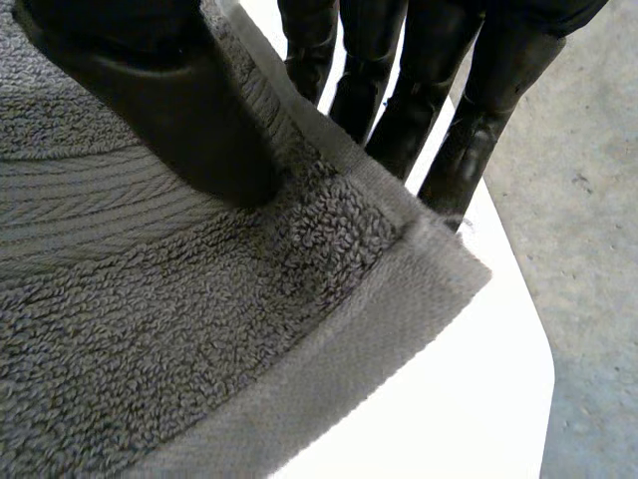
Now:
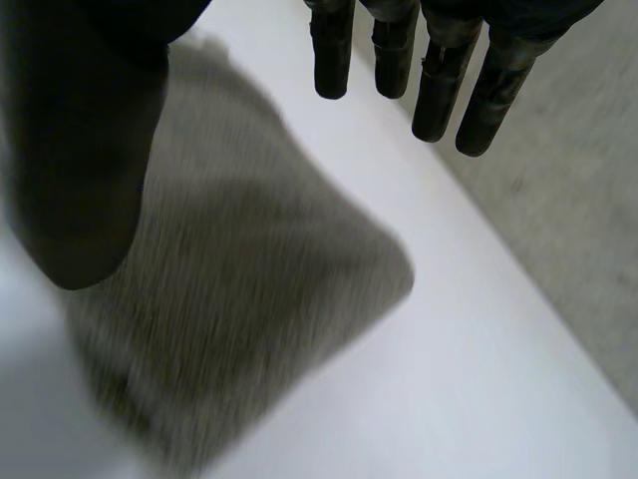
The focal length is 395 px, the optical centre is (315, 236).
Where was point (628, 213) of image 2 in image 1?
[614, 94]
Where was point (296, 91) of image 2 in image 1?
out of view
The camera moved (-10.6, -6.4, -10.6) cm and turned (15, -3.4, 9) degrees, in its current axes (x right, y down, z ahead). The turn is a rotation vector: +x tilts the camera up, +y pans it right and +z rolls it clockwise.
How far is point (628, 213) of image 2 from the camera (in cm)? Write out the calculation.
Same point in image 1: (614, 94)
Lens distortion: small
Without the rotation = (614, 94) rotated by (-15, 3.4, -9) degrees = (611, 154)
Parallax in y = 154 - 213 = -59 px
Pixels from centre = 154 - 236 = -82 px
Depth = (focal length * move down - pixels from centre * move ahead) / parallax = (395 * (-6.4) - (-82) * (-10.6)) / (-59) = (-2528 - 869.2) / (-59) = -3397.2 / (-59) = 57.6 cm
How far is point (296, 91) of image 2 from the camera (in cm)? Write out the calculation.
Same point in image 1: out of view, so can't triangulate
Depth by eye ~ 45.0 cm
